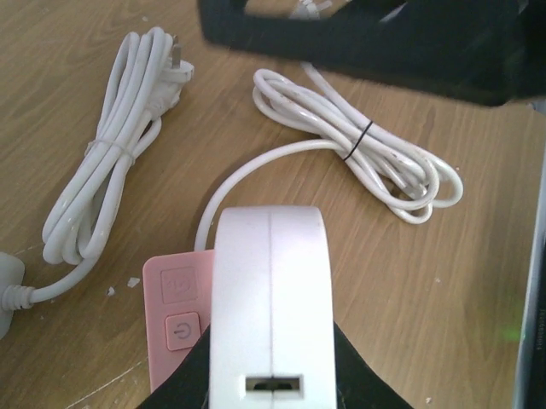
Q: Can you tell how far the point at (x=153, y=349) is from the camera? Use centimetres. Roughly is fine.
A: I'd estimate 12 cm.
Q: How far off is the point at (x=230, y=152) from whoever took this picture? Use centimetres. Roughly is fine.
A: Looks like 26 cm.
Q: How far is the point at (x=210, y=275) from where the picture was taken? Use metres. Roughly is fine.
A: 0.13 m, roughly.
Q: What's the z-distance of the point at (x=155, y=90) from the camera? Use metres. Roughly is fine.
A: I'd estimate 0.23 m.
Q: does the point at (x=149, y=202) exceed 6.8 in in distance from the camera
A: Yes.
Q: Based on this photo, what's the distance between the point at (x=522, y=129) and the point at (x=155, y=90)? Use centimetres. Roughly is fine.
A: Best guess: 36 cm.
